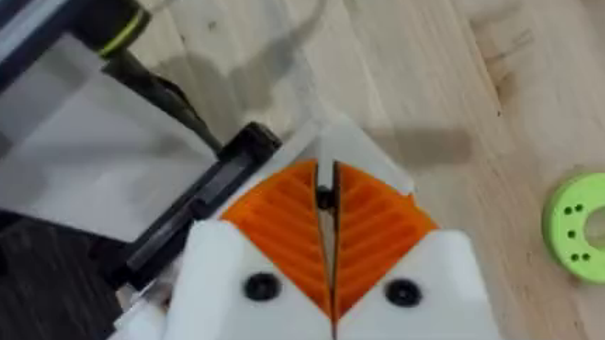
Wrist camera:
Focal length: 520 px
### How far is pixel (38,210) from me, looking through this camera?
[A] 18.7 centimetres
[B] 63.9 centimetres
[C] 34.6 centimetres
A

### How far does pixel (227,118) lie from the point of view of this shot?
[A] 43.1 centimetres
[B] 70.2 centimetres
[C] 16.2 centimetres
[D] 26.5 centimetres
A

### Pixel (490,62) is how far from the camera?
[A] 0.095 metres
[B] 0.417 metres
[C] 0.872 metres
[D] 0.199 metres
B

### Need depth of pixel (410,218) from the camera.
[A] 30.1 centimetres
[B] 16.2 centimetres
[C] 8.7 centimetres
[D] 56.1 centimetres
B

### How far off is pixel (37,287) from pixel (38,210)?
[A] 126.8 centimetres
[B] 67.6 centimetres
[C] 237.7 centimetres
A

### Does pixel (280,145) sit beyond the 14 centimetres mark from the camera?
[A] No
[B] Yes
B

